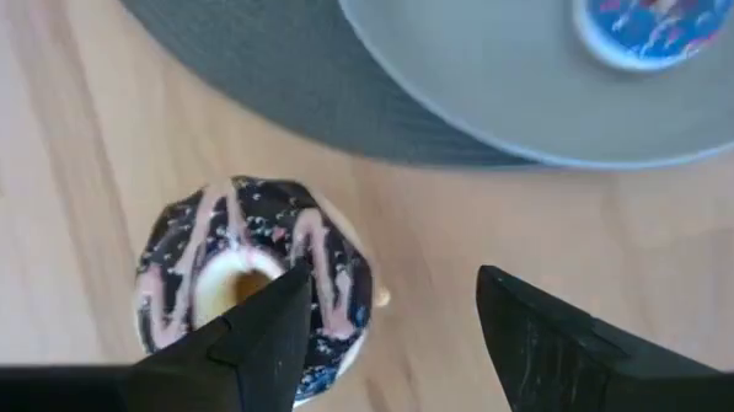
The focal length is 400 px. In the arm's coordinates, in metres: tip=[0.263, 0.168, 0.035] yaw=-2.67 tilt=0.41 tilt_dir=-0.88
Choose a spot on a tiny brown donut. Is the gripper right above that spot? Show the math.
Tiny brown donut: at (234, 234)
Going straight down, the gripper lands at: (402, 275)
Offset right in the picture ~ -0.050 m
Offset up in the picture ~ 0.014 m
Picture right, in the arm's axes = (cos(yaw), sin(yaw)) = (cos(-2.67), sin(-2.67)) = (-0.891, -0.454)
Picture up, in the arm's axes = (-sin(yaw), cos(yaw)) = (0.454, -0.891)
Move = offset right * picture right + offset up * picture up = -0.050 * (-0.891, -0.454) + 0.014 * (0.454, -0.891) = (0.051, 0.010) m
Target = tip + move = (0.263, 0.168) + (0.051, 0.010) = (0.314, 0.178) m
Length of the move = sqrt(0.051**2 + 0.010**2) = 0.052 m
Lined up (within 0.02 m)? 0.052 >= 0.02, so no
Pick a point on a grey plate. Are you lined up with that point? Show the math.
Grey plate: at (488, 59)
Going straight down, the gripper lands at: (402, 275)
Offset right in the picture ~ 0.030 m
Offset up in the picture ~ 0.076 m
Picture right, in the arm's axes = (cos(yaw), sin(yaw)) = (cos(-2.67), sin(-2.67)) = (-0.891, -0.454)
Picture up, in the arm's axes = (-sin(yaw), cos(yaw)) = (0.454, -0.891)
Move = offset right * picture right + offset up * picture up = 0.030 * (-0.891, -0.454) + 0.076 * (0.454, -0.891) = (0.008, -0.081) m
Target = tip + move = (0.263, 0.168) + (0.008, -0.081) = (0.271, 0.087) m
Length of the move = sqrt(0.008**2 + (-0.081)**2) = 0.081 m
Lined up (within 0.02 m)? 0.081 >= 0.02, so no
